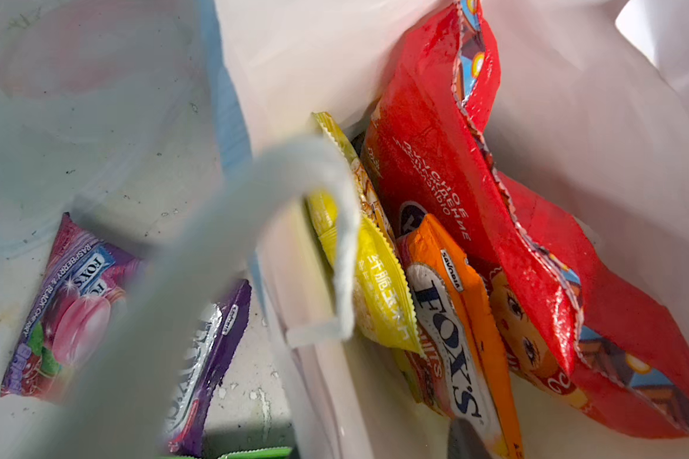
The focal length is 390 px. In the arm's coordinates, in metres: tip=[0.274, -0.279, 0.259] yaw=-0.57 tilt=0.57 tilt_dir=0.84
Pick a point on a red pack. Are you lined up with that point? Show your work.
Red pack: at (445, 141)
Going straight down, the gripper lands at: (350, 300)
Offset right in the image ≈ 0.031 m
Offset up in the image ≈ 0.080 m
Image right, in the arm's axes = (cos(yaw), sin(yaw)) = (cos(-0.57), sin(-0.57)) = (0.842, -0.540)
Image up, in the arm's axes = (-sin(yaw), cos(yaw)) = (0.540, 0.842)
Move = offset right · image right + offset up · image up = 0.031 · (0.842, -0.540) + 0.080 · (0.540, 0.842) = (0.069, 0.051) m
Target = tip + move = (0.274, -0.279) + (0.069, 0.051) = (0.343, -0.228) m
Length of the move = √(0.069² + 0.051²) = 0.086 m
Lined up (within 0.02 m)? 0.086 ≥ 0.02, so no
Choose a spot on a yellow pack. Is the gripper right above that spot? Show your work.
Yellow pack: at (378, 274)
Going straight down, the gripper lands at: (350, 300)
Offset right in the image ≈ 0.005 m
Offset up in the image ≈ 0.033 m
Image right, in the arm's axes = (cos(yaw), sin(yaw)) = (cos(-0.57), sin(-0.57)) = (0.842, -0.540)
Image up, in the arm's axes = (-sin(yaw), cos(yaw)) = (0.540, 0.842)
Move = offset right · image right + offset up · image up = 0.005 · (0.842, -0.540) + 0.033 · (0.540, 0.842) = (0.022, 0.025) m
Target = tip + move = (0.274, -0.279) + (0.022, 0.025) = (0.296, -0.254) m
Length of the move = √(0.022² + 0.025²) = 0.033 m
Lined up (within 0.02 m)? 0.033 ≥ 0.02, so no
